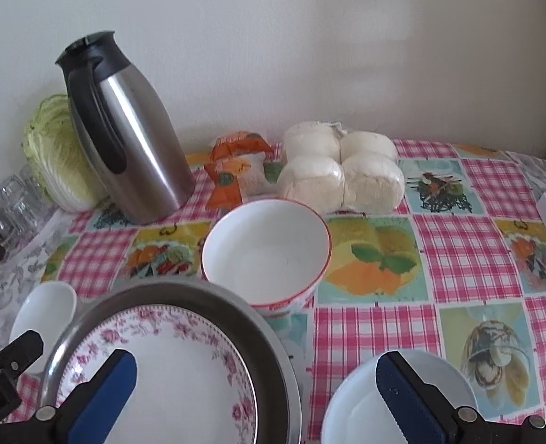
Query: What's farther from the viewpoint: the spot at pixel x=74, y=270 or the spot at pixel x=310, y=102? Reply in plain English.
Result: The spot at pixel x=310, y=102 sits farther back.
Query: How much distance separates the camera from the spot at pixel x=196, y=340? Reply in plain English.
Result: Roughly 21 cm from the viewpoint.
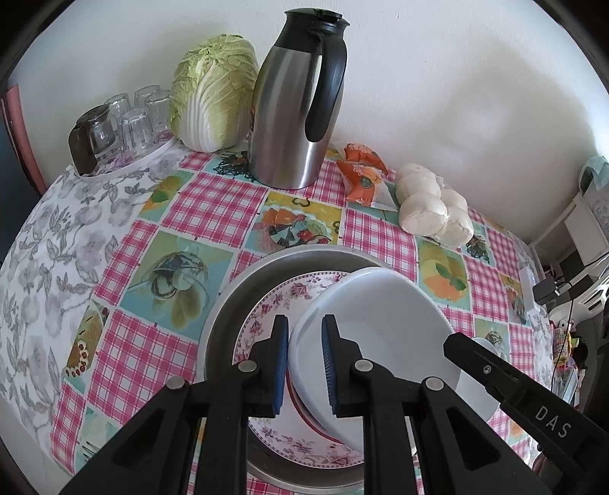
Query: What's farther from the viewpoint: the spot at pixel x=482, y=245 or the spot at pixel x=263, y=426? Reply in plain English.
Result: The spot at pixel x=482, y=245 sits farther back.
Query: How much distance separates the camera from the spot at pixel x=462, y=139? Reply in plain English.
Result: Roughly 37 cm from the viewpoint.
